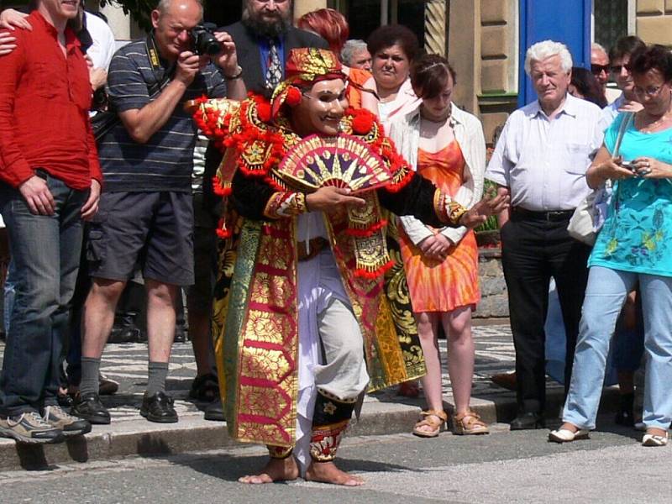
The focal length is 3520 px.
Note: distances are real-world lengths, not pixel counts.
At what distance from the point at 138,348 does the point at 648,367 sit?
836 cm

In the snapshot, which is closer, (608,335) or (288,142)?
(288,142)

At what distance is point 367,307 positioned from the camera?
15531 millimetres

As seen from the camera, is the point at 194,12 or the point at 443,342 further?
the point at 443,342

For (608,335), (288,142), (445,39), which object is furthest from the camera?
(445,39)

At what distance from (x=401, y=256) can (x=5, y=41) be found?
2.06m

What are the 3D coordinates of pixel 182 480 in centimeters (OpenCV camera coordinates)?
(-67, 100, 1541)

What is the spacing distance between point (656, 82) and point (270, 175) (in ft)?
12.4

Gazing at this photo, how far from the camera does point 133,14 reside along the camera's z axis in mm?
33000

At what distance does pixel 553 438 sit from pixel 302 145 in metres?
3.75

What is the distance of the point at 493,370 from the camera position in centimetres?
2389

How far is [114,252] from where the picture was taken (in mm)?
17375

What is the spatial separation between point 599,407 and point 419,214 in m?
6.08

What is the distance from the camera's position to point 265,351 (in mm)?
15320

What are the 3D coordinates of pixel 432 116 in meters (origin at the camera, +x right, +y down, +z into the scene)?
(0.53, -0.75, 19.50)

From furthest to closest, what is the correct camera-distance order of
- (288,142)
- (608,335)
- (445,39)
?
(445,39)
(608,335)
(288,142)

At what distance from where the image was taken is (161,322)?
1769 centimetres

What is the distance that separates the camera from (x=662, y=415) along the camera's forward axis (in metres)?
18.3

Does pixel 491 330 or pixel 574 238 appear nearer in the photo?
pixel 574 238

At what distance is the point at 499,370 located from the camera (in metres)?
23.8

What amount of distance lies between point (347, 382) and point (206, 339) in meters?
4.22

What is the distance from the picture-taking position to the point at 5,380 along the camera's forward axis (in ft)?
52.2

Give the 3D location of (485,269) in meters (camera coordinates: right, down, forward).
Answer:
(1.33, 0.15, 31.48)
